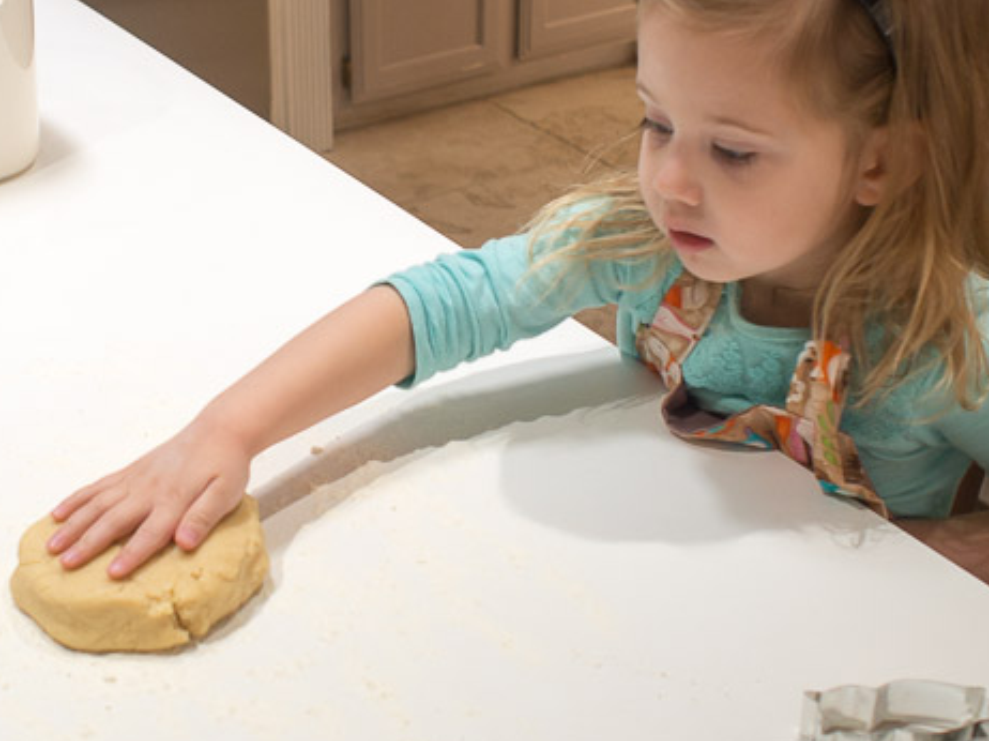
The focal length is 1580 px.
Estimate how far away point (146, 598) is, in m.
0.773
